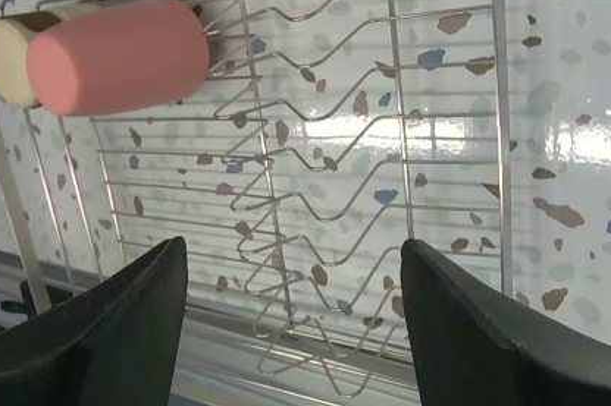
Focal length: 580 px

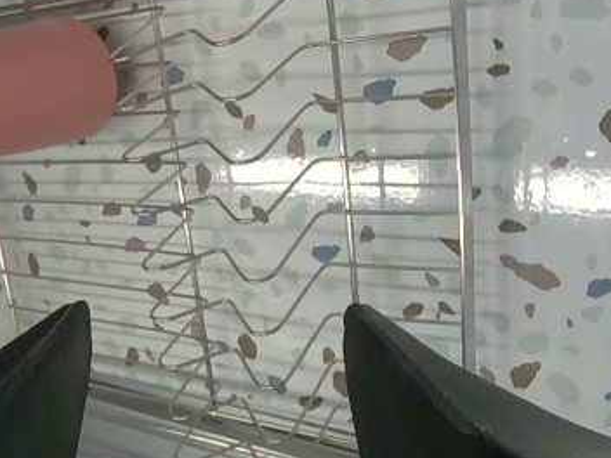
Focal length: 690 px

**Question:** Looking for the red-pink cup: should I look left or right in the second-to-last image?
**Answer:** Left.

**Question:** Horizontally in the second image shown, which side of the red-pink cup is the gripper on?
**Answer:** Right.

